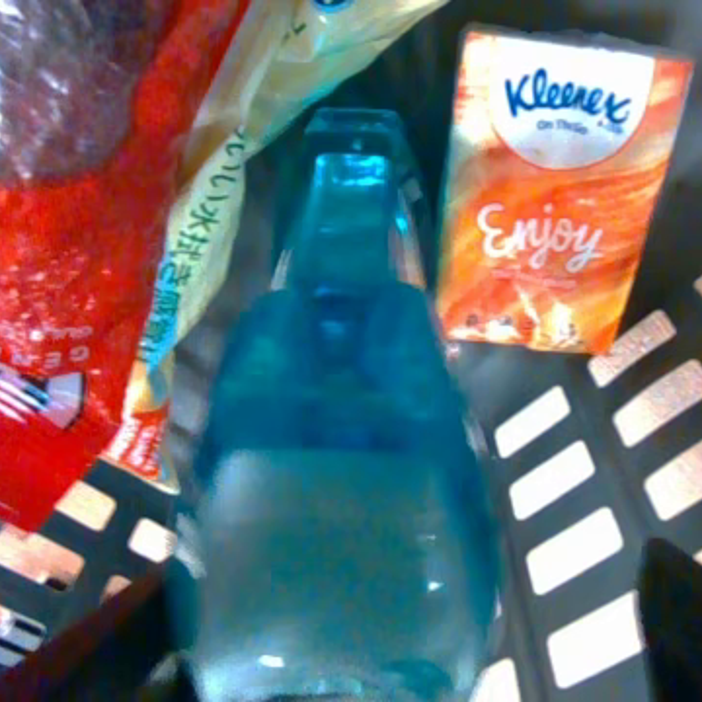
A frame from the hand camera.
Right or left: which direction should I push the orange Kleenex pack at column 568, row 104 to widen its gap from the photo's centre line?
right

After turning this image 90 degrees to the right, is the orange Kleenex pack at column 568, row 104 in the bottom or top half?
bottom

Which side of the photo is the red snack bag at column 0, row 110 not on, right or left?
right

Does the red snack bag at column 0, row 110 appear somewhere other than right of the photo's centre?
yes

